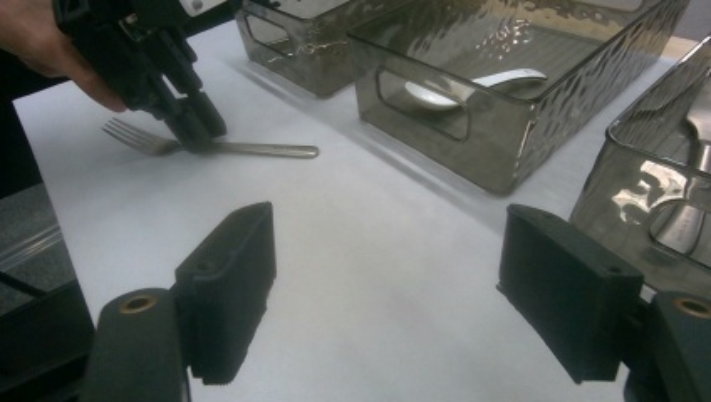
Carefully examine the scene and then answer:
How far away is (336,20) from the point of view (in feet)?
1.027

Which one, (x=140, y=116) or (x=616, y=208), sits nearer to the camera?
(x=616, y=208)

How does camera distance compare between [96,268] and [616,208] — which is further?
[96,268]

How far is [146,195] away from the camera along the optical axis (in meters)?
0.290

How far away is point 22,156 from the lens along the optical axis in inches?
42.57

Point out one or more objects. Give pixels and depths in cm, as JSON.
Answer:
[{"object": "metal fork", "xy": [223, 146], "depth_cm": 31.5}]

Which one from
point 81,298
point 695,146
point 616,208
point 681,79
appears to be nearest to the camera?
point 616,208

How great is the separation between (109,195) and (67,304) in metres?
0.174

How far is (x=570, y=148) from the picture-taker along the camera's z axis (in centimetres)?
27.1

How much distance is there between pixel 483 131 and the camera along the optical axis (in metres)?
0.221

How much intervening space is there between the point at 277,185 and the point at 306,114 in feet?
0.302

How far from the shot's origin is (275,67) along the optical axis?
0.389 metres

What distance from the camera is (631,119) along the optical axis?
7.38 inches

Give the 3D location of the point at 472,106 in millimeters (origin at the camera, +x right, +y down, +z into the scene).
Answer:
(70, -57, 216)

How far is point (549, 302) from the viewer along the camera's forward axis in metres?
0.083

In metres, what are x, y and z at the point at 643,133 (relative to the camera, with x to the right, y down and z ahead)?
(0.188, -0.045, 0.235)

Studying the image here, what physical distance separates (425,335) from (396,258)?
0.050 metres

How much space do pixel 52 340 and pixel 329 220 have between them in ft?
1.037
